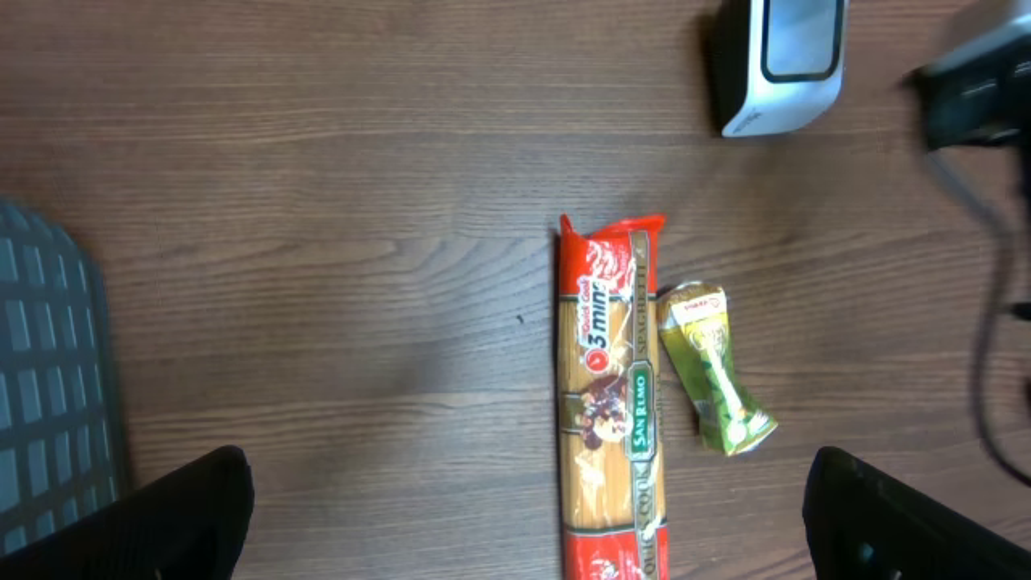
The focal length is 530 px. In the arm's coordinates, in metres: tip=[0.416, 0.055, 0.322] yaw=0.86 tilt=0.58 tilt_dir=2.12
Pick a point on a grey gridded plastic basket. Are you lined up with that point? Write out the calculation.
Grey gridded plastic basket: at (62, 443)
Spot straight below the gripper: (436, 372)
Gap right in the image: about -0.207 m
Gap up in the image: about -0.033 m
Image right, in the arm's axes = (cos(yaw), sin(yaw)) = (cos(0.86), sin(0.86)) = (0.652, 0.758)
Image up, in the arm's axes = (-sin(yaw), cos(yaw)) = (-0.758, 0.652)
Move = gap right * image right + gap up * image up = -0.207 * (0.652, 0.758) + (-0.033) * (-0.758, 0.652) = (-0.110, -0.178) m
New position = tip + move = (0.416, 0.055) + (-0.110, -0.178) = (0.306, -0.123) m
Length of the move = sqrt((-0.110)^2 + (-0.178)^2) = 0.209 m
Lined up (within 0.02 m)? 0.209 >= 0.02, so no
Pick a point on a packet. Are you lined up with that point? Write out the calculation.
Packet: at (735, 421)
Spot straight below the gripper: (436, 372)
Gap right in the image: about 0.223 m
Gap up in the image: about -0.034 m
Image right, in the arm's axes = (cos(yaw), sin(yaw)) = (cos(0.86), sin(0.86)) = (0.652, 0.758)
Image up, in the arm's axes = (-sin(yaw), cos(yaw)) = (-0.758, 0.652)
Move = gap right * image right + gap up * image up = 0.223 * (0.652, 0.758) + (-0.034) * (-0.758, 0.652) = (0.171, 0.147) m
New position = tip + move = (0.416, 0.055) + (0.171, 0.147) = (0.587, 0.202) m
Length of the move = sqrt(0.171^2 + 0.147^2) = 0.225 m
Lined up (within 0.02 m)? 0.225 >= 0.02, so no
